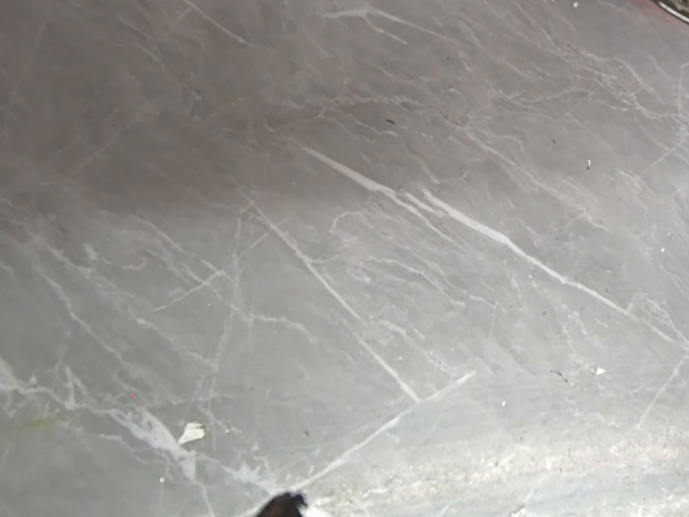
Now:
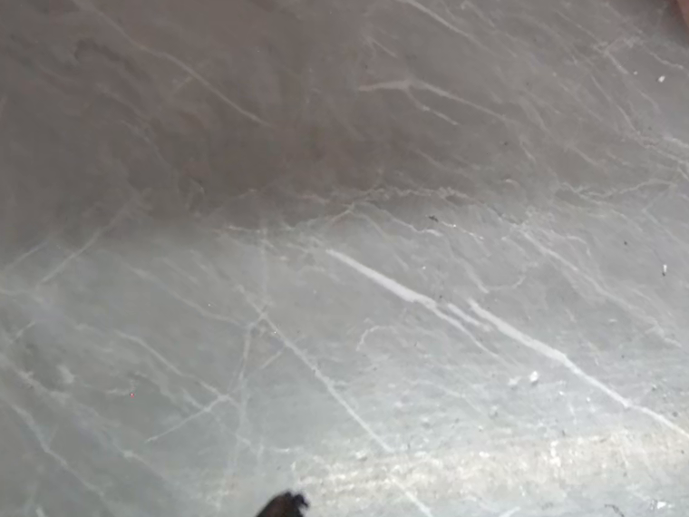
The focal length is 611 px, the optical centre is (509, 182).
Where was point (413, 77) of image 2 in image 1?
[369, 6]
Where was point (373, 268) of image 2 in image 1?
[342, 163]
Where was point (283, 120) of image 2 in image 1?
[264, 41]
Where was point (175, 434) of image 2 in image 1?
[179, 303]
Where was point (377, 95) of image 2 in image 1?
[340, 21]
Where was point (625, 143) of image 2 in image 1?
[548, 58]
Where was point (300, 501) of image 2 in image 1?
[285, 363]
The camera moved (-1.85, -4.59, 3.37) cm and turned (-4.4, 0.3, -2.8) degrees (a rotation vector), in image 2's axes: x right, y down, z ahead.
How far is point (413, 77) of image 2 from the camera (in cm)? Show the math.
In image 1: (369, 6)
Lens distortion: small, but non-square pixels can throw off triangulation
Estimated depth: about 16.2 cm
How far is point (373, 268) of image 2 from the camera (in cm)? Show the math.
In image 1: (342, 163)
Lens distortion: small
Corrected for the turn = (342, 163) rotated by (4.4, -0.3, 2.8) degrees = (340, 107)
Parallax in y = 107 - 268 = -161 px
Pixels from centre = 107 - 182 = -75 px
Depth = (focal length * move down - pixels from centre * move ahead) / parallax = (611 * (-4.59) - (-75) * 3.37) / (-161) = (-2804.49 - (-252.75)) / (-161) = -2551.74 / (-161) = 15.8 cm
